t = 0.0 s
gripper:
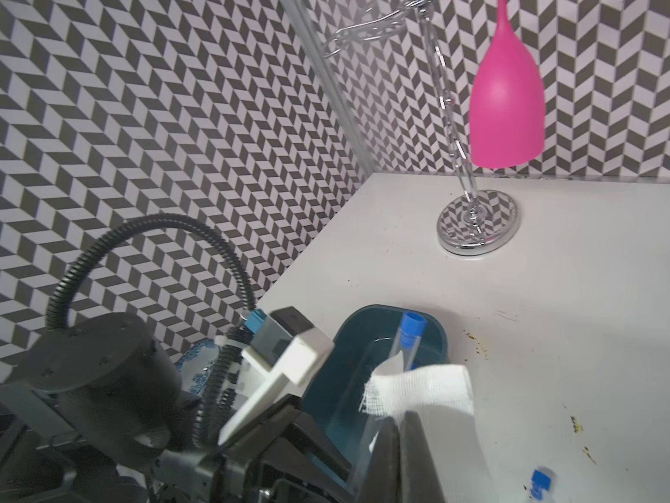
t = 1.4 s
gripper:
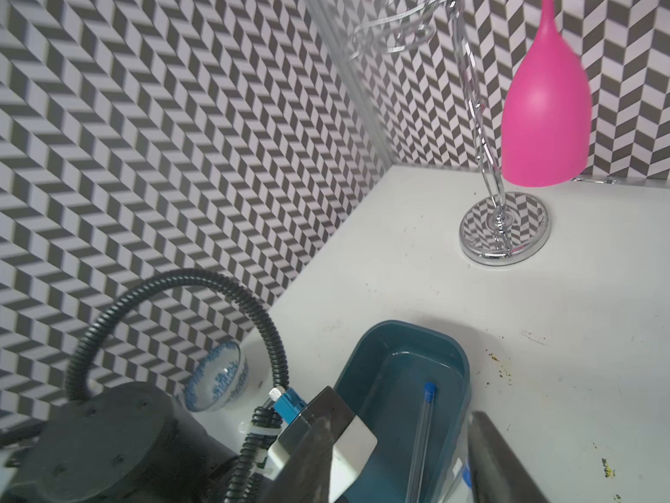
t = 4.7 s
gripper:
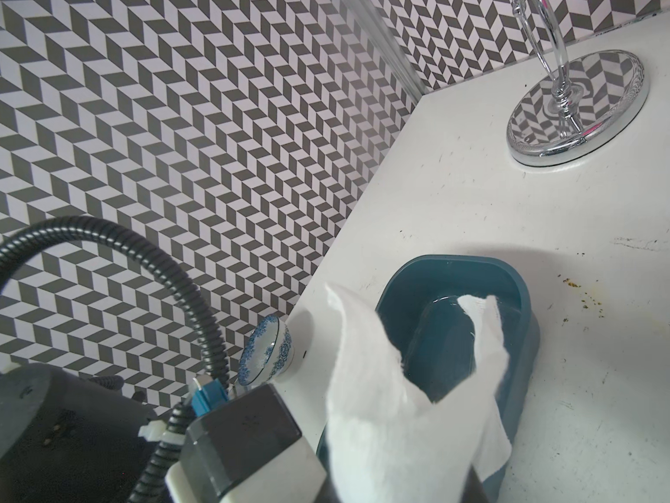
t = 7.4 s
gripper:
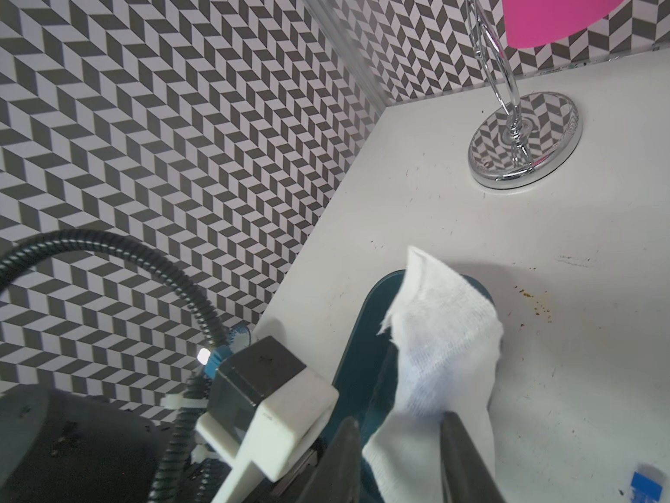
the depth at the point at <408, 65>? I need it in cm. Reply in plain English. 60.1 centimetres.
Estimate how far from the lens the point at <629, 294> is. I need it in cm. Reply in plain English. The depth is 22.1 centimetres.
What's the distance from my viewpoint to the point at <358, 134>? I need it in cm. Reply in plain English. It's about 75.1 centimetres away.
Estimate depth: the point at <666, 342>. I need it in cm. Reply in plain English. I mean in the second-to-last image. It's about 16.7 centimetres away.
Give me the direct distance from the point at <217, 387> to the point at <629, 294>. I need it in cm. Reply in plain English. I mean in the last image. Somewhere around 32.6 centimetres.
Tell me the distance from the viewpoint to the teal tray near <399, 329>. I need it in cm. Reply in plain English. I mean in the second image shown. 38.5 centimetres from the camera.
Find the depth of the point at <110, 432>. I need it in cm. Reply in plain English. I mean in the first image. It's 20.1 centimetres away.
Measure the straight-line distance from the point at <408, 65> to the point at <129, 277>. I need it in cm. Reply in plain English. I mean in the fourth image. They're about 63.9 centimetres apart.
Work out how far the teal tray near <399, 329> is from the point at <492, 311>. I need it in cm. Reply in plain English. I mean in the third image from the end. Straight line: 14.0 centimetres.
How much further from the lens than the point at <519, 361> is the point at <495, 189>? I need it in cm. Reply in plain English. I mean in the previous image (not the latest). The gap is 16.6 centimetres.
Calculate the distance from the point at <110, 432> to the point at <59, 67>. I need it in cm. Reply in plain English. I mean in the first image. Best guess: 51.6 centimetres.
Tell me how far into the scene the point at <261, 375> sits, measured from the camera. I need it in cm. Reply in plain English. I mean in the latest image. 12.6 centimetres or so.
